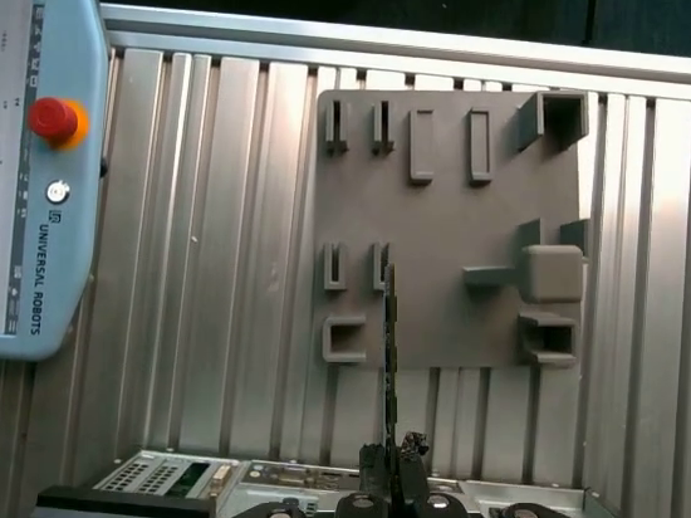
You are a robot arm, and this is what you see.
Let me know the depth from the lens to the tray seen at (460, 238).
About 38.4 cm.
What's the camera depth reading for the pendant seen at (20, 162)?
About 36.6 cm.
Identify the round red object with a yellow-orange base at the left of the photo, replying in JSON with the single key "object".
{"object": "emergency stop button"}
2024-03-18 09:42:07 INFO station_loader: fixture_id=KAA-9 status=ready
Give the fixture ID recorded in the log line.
The fixture ID is KAA-9.
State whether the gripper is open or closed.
The gripper appears to be closed around a thin dark strip.
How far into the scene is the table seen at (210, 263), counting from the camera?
About 39.4 cm.
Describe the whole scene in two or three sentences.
A grey fixture board with slots, raised frames and open box-shaped holders rests on a ribbed metal surface. Part of a light blue Universal Robots control pendant is visible on the left. At the bottom, dark gripper parts and a thin upright dark strip stand in front of some electronic hardware.
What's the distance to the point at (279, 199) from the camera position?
About 39.4 cm.
